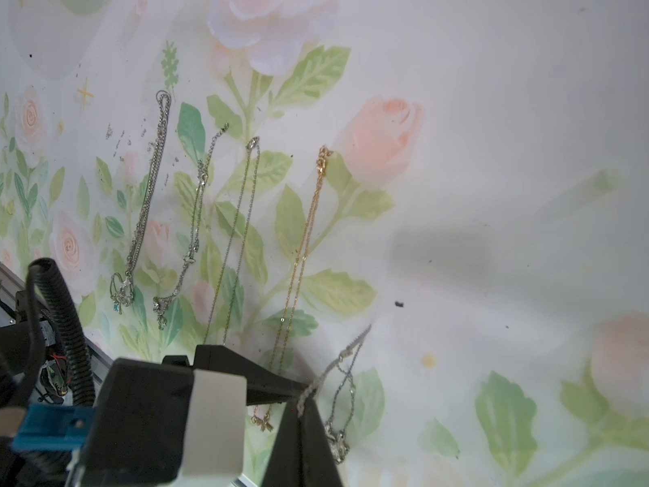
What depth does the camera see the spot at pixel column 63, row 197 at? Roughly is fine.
Somewhere near 0.32 m.
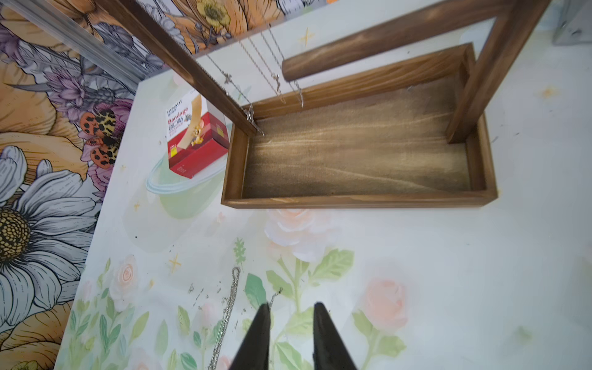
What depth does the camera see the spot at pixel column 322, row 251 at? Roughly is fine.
Somewhere near 0.26 m.
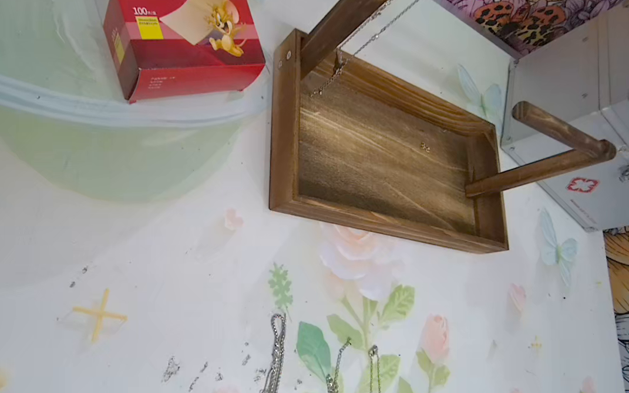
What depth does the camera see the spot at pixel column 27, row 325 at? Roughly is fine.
Somewhere near 0.22 m.
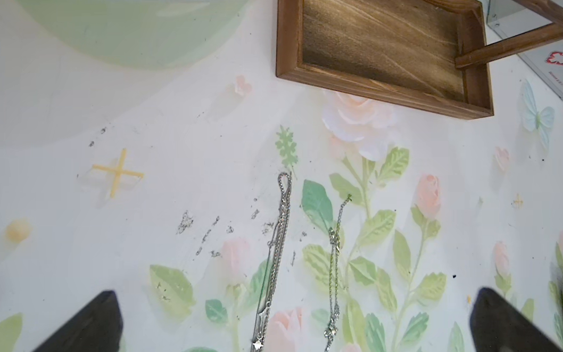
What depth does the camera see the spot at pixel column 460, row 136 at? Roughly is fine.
Somewhere near 0.46 m.
